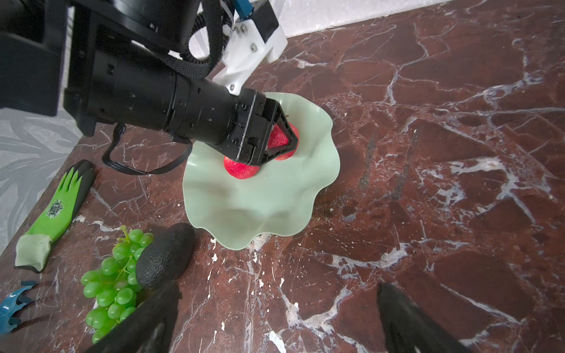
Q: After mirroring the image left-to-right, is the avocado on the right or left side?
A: Right
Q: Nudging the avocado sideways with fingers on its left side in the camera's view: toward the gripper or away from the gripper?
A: Toward the gripper
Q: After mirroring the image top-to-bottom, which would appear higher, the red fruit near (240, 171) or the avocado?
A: The avocado
